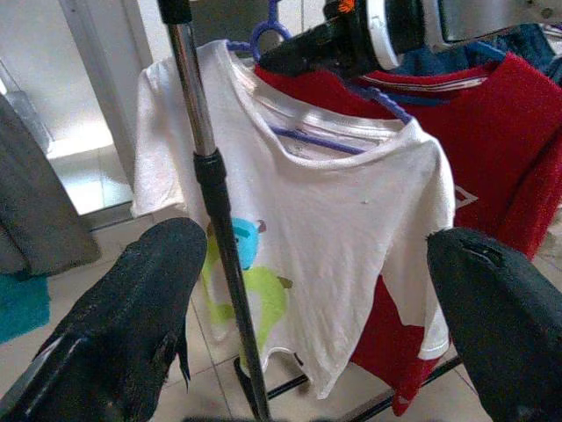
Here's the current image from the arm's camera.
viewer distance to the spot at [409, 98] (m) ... 0.369
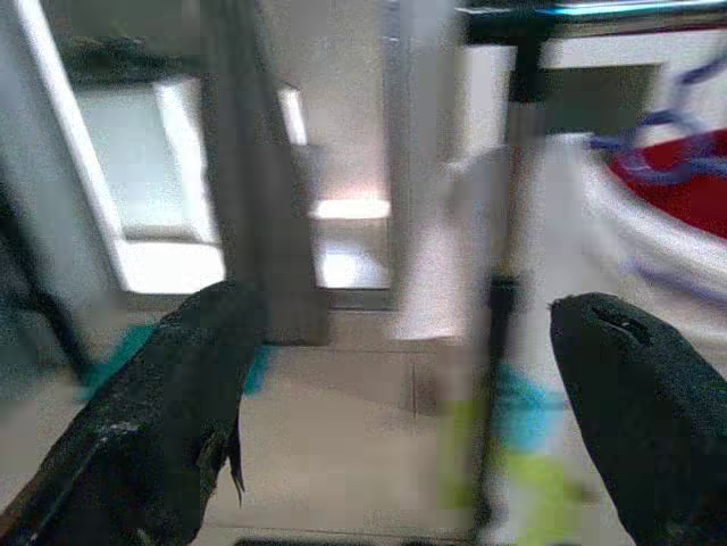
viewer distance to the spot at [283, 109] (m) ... 0.976
